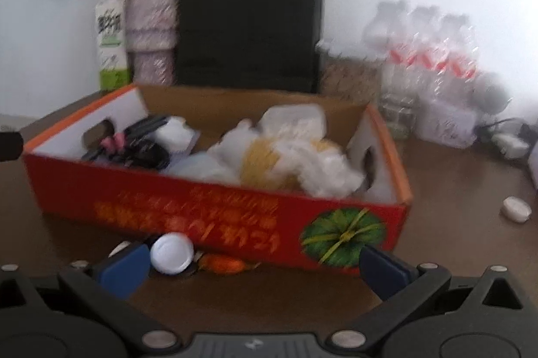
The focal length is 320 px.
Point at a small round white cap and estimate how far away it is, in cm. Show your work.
Location: (171, 253)
Edges: (155, 270), (188, 237)
Size in pixels = sqrt((188 - 155)^2 + (270 - 237)^2) = 47 px
Actual size ≈ 3.5 cm
Distance = focal length * actual size / size in pixels = 320 * 3.5 / 47 = 23.8 cm
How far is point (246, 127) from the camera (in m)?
0.357
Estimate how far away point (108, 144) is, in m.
0.292
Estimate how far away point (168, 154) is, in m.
0.317
